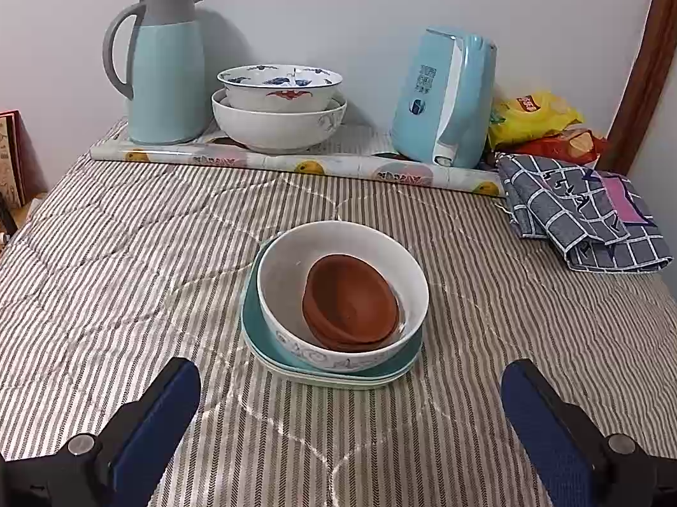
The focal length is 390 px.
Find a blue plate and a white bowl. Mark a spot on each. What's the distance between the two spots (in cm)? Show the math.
Blue plate: pixel (253, 321), depth ≈ 28.0 cm
White bowl: pixel (285, 266), depth ≈ 28.9 cm
Offset across the image ≈ 4.6 cm
Depth offset = 28.9 - 28.0 = 0.9 cm
Distance = sqrt(offset across the image^2 + depth offset^2) = sqrt(4.6^2 + 0.9^2) = 4.7 cm
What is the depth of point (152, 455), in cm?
7.4
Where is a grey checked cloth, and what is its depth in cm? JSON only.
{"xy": [588, 212], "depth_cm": 48.5}
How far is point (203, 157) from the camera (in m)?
0.484
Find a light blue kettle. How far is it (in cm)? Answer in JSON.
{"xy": [167, 97], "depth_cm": 48.2}
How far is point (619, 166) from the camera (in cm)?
68.9
